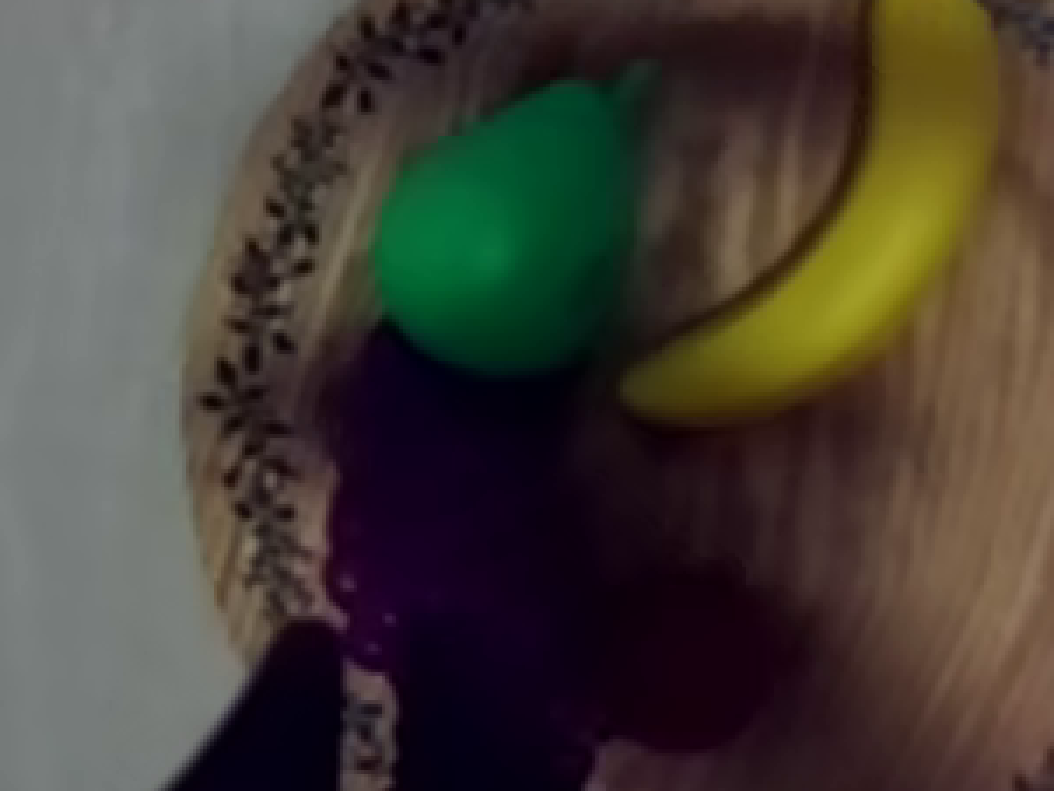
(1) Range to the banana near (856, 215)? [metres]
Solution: 0.322 m
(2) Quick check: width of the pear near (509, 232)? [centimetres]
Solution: 6.5 cm
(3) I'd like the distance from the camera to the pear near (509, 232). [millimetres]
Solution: 336 mm
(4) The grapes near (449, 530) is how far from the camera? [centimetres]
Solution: 33.8 cm
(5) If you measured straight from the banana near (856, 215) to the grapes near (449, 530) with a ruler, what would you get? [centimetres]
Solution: 12.8 cm
